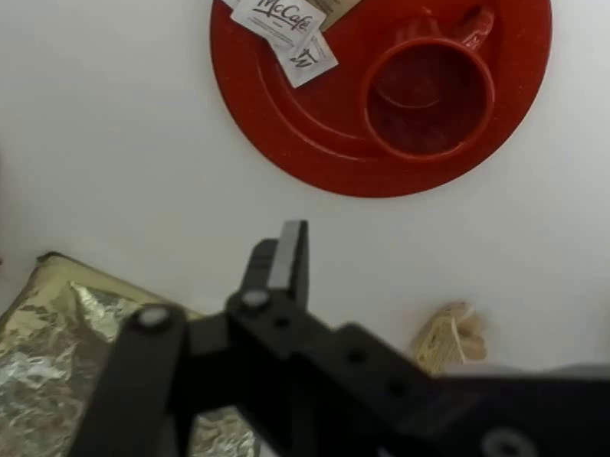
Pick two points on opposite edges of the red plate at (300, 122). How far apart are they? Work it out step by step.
True span ~ 26.0 cm
Opposite edges: (211, 51), (548, 51)
Span in pixels = 548 - 211 = 337 px
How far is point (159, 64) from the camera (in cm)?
46.4
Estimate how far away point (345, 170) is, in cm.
49.9
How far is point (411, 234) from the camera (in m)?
0.536
